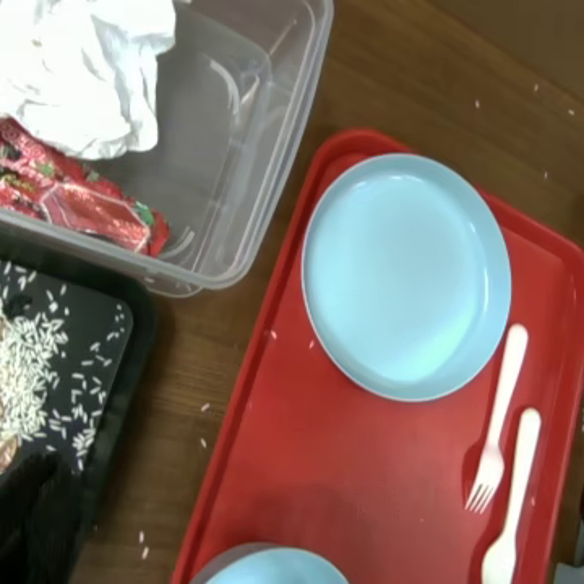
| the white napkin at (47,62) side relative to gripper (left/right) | left |
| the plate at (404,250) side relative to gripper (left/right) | right |
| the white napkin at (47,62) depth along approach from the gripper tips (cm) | 24 |
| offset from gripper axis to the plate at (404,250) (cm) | right 6, down 8 |
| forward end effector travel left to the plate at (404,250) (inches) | 12 |
